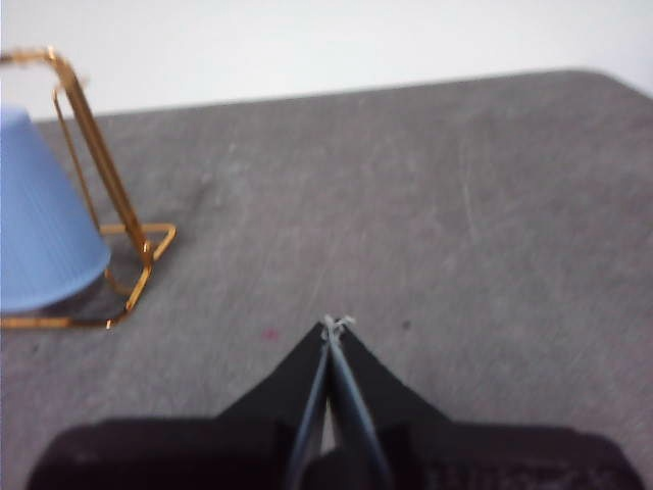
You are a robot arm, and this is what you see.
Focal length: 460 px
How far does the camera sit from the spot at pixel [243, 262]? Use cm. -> Its depth is about 37.2 cm.
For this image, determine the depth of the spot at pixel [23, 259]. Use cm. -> The camera is 27.0 cm from the spot at pixel [23, 259].
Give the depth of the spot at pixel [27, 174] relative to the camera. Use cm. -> It's about 26.2 cm away.
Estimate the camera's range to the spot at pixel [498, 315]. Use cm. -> About 30.0 cm.
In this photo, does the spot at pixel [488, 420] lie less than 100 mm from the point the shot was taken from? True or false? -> False.
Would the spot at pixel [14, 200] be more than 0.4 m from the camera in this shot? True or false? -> False.
